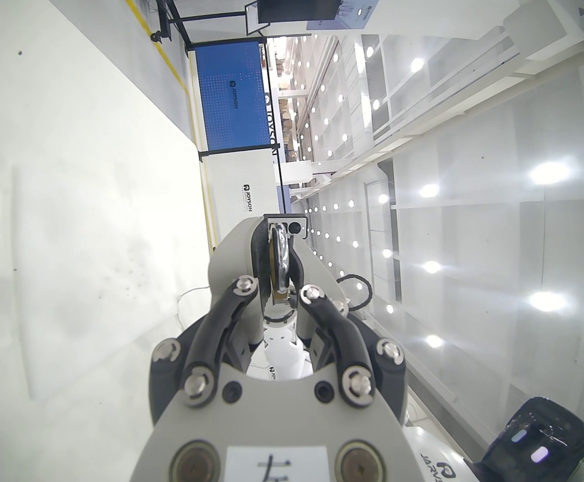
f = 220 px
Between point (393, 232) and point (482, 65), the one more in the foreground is point (482, 65).
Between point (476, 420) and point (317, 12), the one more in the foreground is point (317, 12).
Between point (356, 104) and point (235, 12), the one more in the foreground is point (235, 12).
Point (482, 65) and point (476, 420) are 6.78 meters apart.
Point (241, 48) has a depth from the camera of 3.07 meters.
